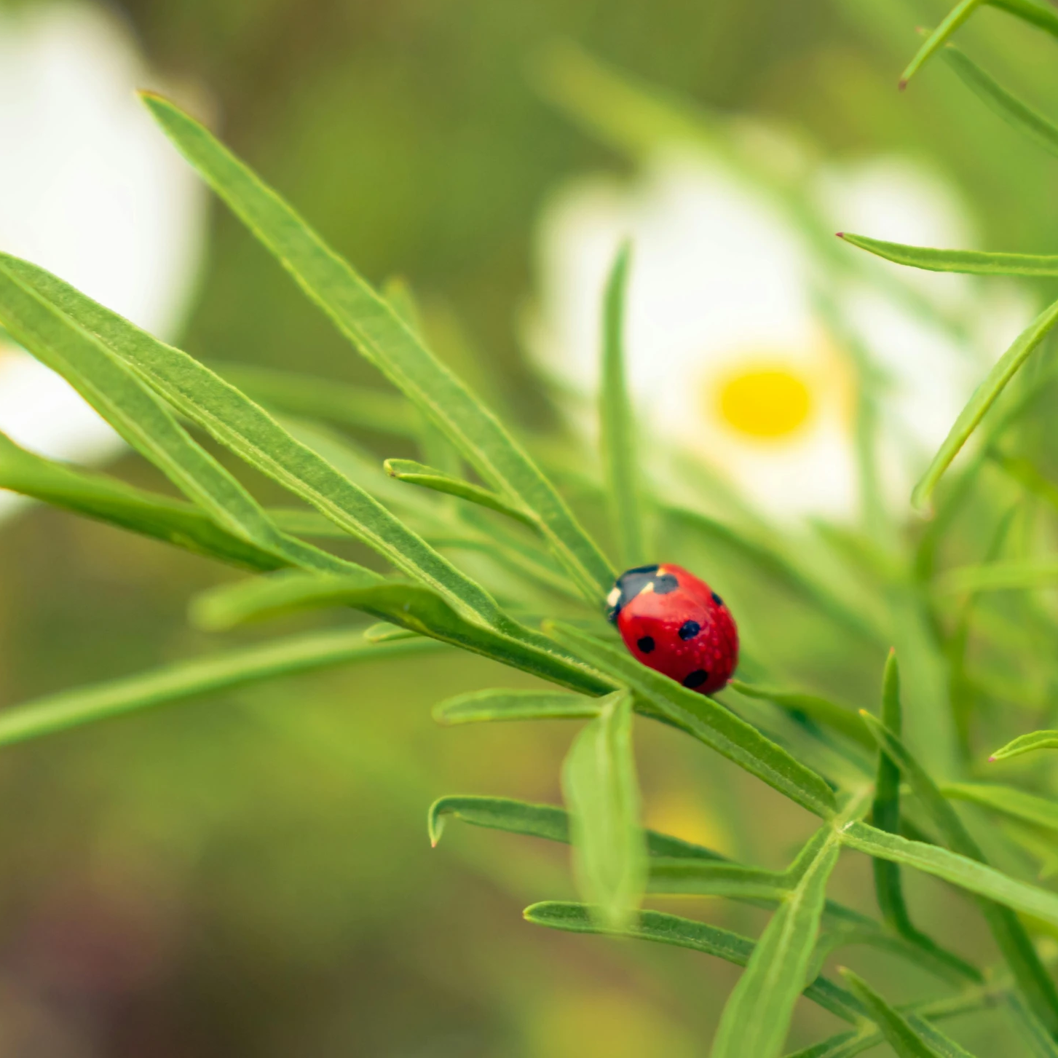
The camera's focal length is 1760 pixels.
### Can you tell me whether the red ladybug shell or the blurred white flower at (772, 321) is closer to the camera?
the red ladybug shell

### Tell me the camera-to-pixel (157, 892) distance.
244mm

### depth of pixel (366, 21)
242mm

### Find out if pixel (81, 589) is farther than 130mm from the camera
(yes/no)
yes

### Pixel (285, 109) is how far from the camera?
244mm

